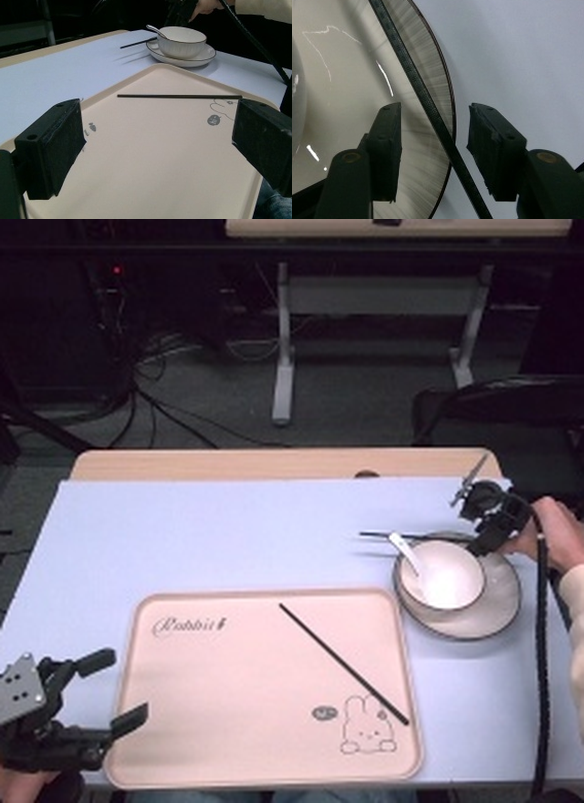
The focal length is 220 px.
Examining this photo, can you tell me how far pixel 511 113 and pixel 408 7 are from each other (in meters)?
0.101

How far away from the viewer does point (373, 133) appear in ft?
0.239

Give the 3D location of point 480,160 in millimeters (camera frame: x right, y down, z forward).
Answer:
(17, 21, 94)

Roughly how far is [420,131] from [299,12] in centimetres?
8.7

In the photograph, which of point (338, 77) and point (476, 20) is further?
point (476, 20)

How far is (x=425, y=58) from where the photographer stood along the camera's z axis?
0.111m

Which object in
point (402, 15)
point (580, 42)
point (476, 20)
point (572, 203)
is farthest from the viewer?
point (580, 42)

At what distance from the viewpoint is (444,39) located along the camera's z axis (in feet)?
0.456

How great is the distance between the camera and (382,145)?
6.9cm

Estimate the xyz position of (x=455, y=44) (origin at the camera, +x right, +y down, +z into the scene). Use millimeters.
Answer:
(11, -41, 142)

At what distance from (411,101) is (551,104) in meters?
0.108

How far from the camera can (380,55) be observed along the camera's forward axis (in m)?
0.117

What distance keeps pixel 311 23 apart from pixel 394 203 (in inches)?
4.22

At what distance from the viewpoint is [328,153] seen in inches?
4.71

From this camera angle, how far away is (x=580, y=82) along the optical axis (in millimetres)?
176

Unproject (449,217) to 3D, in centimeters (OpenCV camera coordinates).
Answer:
(0.8, 7.4, 15.5)

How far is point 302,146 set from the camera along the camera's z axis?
0.379ft

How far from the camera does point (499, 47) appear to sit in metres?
0.152

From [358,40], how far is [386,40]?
0.052 ft

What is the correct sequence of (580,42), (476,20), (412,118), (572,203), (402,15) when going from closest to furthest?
(572,203) → (402,15) → (412,118) → (476,20) → (580,42)

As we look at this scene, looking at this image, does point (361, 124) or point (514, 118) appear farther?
point (514, 118)

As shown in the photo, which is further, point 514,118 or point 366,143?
point 514,118
